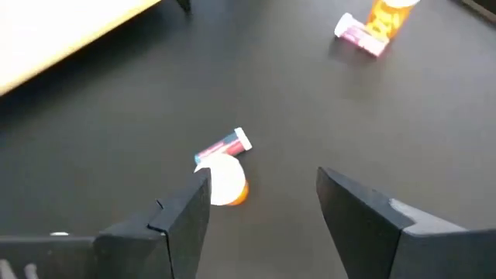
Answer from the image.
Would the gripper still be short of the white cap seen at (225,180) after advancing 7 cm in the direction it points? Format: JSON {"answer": true}
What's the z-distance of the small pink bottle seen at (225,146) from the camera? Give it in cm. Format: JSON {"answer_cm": 28.4}
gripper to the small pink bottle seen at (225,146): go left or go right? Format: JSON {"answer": "left"}
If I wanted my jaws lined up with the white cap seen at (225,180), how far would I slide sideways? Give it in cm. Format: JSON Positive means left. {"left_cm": 3.0}
